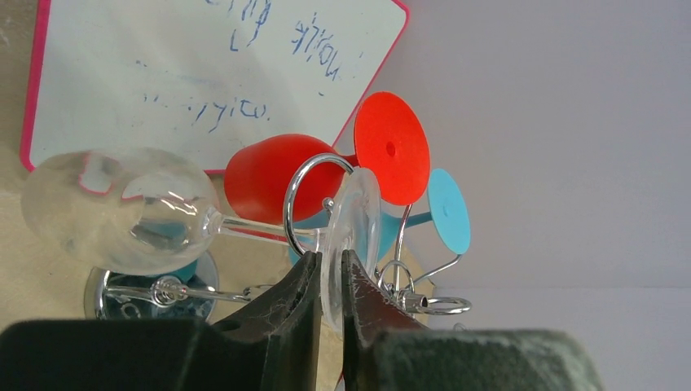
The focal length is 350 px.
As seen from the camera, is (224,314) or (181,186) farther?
(224,314)

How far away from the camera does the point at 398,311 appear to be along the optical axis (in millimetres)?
80

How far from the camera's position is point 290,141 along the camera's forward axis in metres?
0.282

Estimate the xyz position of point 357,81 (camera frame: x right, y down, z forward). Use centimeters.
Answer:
(1.0, -18.2, 53.9)

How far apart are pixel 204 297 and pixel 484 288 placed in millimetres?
844

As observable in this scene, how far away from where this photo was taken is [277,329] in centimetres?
6.8

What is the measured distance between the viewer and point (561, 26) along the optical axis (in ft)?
1.541

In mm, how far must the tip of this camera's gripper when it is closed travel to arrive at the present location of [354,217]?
19

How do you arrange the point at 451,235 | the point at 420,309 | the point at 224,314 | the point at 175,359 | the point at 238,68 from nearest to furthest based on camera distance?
the point at 175,359 < the point at 420,309 < the point at 451,235 < the point at 238,68 < the point at 224,314

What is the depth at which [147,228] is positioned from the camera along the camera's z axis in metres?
0.154

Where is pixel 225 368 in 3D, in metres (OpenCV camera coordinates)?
(-0.015, 0.021, 0.043)

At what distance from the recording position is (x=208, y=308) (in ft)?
1.455

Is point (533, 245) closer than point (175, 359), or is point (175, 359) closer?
point (175, 359)

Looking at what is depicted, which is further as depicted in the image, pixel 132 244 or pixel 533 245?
pixel 533 245

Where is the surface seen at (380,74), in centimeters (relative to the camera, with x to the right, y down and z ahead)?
(5.2, -21.7, 61.1)

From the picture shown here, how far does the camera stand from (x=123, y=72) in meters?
0.302

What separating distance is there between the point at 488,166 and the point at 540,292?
18.41 inches

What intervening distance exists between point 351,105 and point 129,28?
0.343 metres

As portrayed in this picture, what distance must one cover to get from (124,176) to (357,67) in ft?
1.377

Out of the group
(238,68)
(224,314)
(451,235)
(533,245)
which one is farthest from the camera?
(533,245)

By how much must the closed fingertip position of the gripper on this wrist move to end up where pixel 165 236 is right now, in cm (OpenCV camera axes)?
(-7.6, -0.8, 0.9)

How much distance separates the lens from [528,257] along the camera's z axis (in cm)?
85.7

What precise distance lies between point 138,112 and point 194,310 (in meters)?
0.231

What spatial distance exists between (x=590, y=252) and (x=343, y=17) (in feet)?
2.419

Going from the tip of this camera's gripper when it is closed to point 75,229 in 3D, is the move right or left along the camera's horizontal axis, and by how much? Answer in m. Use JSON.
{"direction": "left", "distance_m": 0.115}

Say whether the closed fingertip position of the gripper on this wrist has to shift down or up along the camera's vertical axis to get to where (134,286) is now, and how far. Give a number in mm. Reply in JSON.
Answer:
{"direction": "down", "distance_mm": 70}

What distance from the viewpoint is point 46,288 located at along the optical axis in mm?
331
